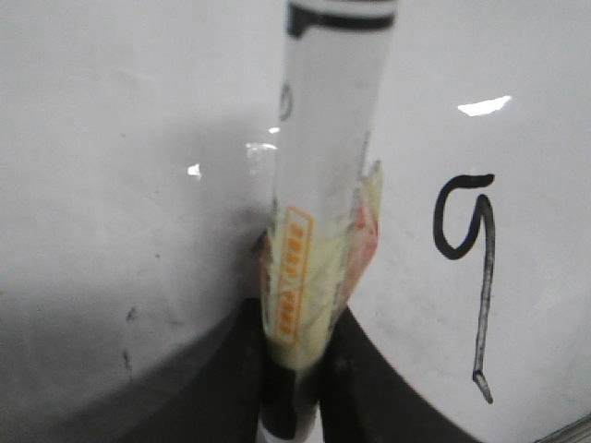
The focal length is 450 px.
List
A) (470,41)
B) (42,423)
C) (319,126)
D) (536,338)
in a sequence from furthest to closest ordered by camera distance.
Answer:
(536,338)
(470,41)
(42,423)
(319,126)

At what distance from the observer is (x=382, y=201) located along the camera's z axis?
0.417ft

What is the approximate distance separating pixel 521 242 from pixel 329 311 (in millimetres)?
94

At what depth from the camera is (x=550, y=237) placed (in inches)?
6.14

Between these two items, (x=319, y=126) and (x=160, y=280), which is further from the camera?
(x=160, y=280)

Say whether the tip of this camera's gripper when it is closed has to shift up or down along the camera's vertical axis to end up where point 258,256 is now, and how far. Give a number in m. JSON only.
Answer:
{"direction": "up", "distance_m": 0.020}

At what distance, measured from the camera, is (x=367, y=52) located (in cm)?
10.5

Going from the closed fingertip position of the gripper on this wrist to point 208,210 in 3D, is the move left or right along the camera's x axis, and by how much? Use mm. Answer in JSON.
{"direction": "left", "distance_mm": 21}

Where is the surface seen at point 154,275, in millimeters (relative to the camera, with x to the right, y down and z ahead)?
(-34, 17, 108)

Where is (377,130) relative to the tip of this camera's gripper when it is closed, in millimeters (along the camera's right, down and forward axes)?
(22, -52, 5)

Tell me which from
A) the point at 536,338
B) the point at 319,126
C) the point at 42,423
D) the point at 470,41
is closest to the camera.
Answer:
the point at 319,126

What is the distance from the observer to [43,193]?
0.323ft

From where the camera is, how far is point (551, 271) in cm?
16.0

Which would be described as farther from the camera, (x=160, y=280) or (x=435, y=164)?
(x=435, y=164)

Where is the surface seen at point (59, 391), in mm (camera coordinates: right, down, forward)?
(-55, 44, 107)

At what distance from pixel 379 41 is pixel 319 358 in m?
0.073

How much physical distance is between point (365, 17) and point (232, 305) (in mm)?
76

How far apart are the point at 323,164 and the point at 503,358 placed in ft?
0.399

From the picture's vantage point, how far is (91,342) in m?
0.107

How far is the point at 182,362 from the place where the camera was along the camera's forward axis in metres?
0.116

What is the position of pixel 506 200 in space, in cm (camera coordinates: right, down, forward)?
(6.6, -0.1, 14.5)

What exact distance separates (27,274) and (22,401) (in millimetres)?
30

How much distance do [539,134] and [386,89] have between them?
0.059 metres

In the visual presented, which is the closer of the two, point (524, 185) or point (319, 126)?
point (319, 126)

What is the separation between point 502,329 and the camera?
15.7cm

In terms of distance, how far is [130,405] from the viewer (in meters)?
0.114

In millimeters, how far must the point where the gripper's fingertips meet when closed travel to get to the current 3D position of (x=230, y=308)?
18
